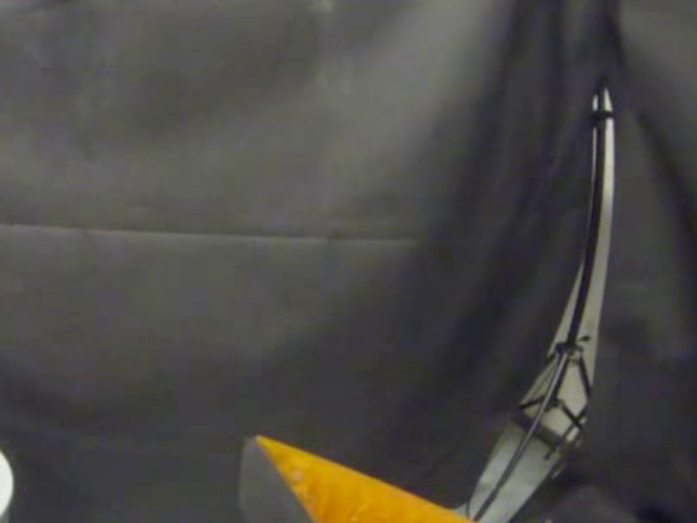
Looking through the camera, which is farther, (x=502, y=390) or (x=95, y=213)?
(x=502, y=390)

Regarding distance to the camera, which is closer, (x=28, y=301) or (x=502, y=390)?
(x=28, y=301)

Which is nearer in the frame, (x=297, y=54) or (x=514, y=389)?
(x=297, y=54)

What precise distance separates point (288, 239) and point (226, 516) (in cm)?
48.3

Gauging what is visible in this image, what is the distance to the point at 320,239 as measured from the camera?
2.247ft

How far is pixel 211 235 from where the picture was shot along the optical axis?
65.3cm

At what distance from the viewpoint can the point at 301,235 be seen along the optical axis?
0.679m

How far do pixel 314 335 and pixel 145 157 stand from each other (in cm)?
33.2

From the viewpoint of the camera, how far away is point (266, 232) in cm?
66.8

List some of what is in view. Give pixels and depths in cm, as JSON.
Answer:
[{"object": "booth wall", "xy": [166, 263], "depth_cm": 64.6}]

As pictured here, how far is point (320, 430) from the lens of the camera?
0.751 m

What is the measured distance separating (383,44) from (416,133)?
13.4 cm

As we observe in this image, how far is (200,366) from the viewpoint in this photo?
0.683 metres

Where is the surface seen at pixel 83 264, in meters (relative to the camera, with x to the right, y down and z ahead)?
(-0.319, 0.008, 0.622)

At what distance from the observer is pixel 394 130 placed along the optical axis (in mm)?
678

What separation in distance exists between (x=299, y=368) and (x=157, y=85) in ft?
1.464

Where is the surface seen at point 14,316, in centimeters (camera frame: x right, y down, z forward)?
(-41.5, 9.1, 61.3)

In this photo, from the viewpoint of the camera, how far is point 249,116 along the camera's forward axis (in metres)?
0.637
